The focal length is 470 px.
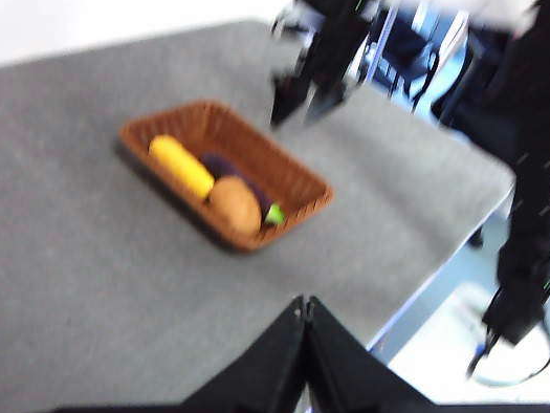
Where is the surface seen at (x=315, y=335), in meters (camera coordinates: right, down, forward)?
(0.009, 0.029, 0.105)

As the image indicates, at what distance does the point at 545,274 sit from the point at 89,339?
518mm

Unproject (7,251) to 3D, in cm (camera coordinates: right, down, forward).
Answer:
(-31.8, 5.4, 59.2)

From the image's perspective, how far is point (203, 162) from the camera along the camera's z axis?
2.411 feet

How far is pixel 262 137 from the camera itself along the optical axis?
74.9cm

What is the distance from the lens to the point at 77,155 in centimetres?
73.1

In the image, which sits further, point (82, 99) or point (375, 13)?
point (82, 99)

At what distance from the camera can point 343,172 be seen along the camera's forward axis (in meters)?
0.831

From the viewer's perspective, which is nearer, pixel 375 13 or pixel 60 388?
pixel 60 388

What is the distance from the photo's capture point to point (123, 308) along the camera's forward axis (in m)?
0.564

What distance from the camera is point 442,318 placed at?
0.652 metres

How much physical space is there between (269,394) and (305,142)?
0.808 meters

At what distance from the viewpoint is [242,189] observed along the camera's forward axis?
0.662 meters

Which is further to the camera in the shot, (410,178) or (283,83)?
(410,178)

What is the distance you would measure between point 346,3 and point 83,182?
43.0cm

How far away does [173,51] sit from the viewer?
1002 millimetres

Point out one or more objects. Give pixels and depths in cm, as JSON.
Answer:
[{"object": "yellow corn", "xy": [179, 167], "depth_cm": 67.2}, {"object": "grey table", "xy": [68, 258], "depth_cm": 60.0}]

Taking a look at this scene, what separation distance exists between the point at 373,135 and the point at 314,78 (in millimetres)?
346
